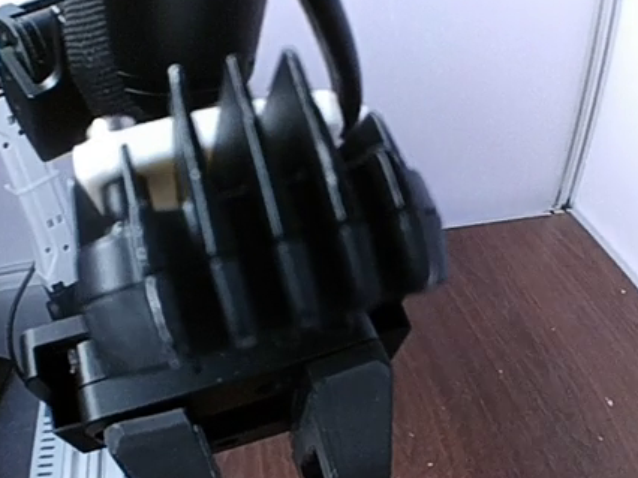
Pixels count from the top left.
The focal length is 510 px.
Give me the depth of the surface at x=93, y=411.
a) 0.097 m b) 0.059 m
a) 0.097 m
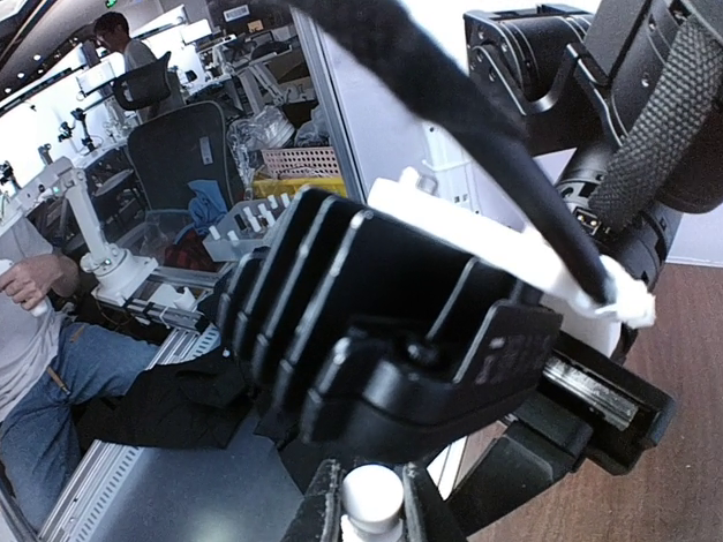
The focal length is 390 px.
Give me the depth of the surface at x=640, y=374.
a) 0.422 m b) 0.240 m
a) 0.422 m
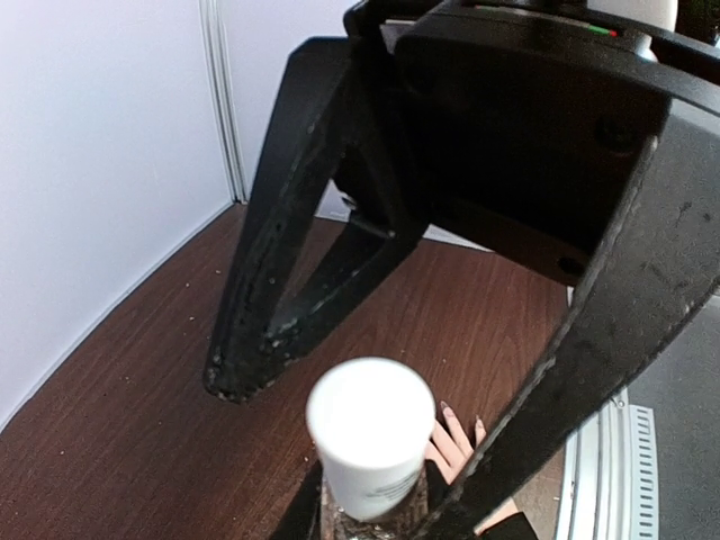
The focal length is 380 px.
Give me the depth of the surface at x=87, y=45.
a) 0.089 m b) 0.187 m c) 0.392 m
c) 0.392 m
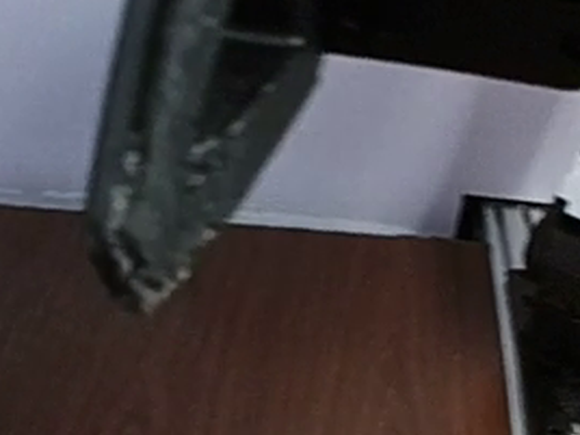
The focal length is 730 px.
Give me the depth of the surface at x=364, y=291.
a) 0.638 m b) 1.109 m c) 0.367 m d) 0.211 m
a) 0.638 m
